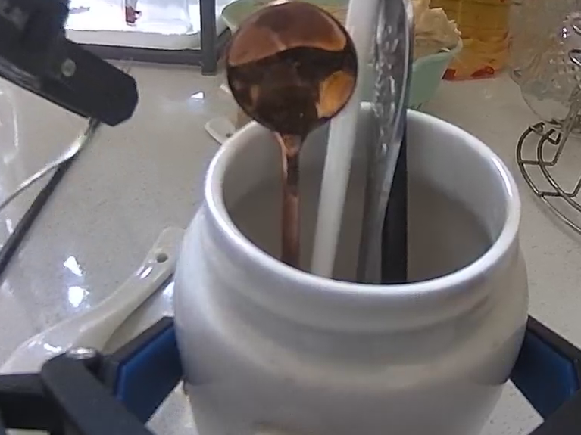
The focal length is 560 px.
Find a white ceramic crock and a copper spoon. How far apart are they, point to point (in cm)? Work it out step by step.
White ceramic crock: pixel (342, 380), depth ≈ 8.9 cm
Copper spoon: pixel (292, 63), depth ≈ 10.8 cm
Difference across the image ≈ 5.7 cm
Depth difference = 10.8 - 8.9 = 1.9 cm
Straight-line distance = √(difference across the image² + depth difference²) = √(5.7² + 1.9²) = 6.0 cm
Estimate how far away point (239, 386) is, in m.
0.095
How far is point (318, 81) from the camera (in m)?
0.109
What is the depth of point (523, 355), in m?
0.110
